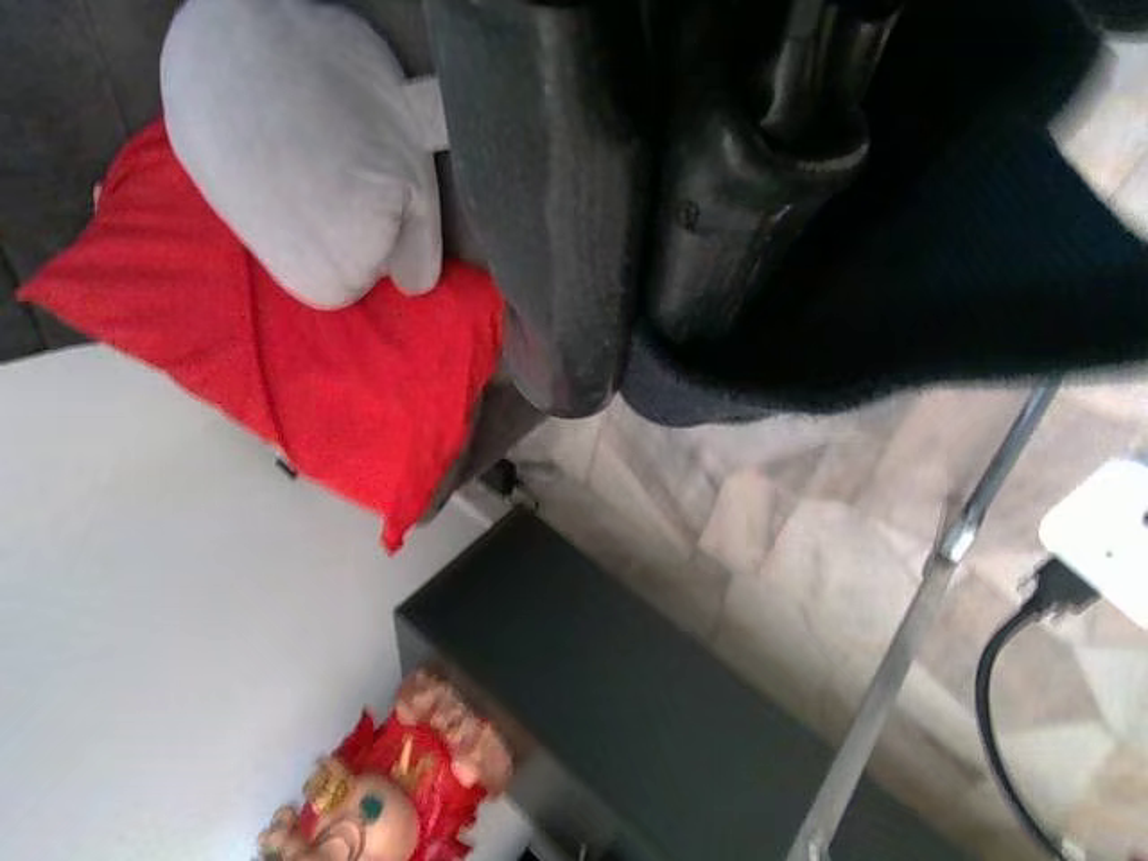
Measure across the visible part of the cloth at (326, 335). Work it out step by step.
True size: about 51.6 cm
Edges: (105, 184), (468, 432)
Size in the image = sqrt((468 - 105)^2 + (432 - 184)^2) = 440 px
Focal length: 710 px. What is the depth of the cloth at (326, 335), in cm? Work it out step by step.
Distance = focal length * true size / size in the image = 710 * 51.6 / 440 = 83.3 cm
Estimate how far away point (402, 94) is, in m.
0.600
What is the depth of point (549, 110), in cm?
7.0
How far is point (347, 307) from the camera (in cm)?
73.5
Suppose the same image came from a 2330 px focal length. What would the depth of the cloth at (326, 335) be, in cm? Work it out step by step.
Distance = focal length * true size / size in the image = 2330 * 51.6 / 440 = 273.2 cm
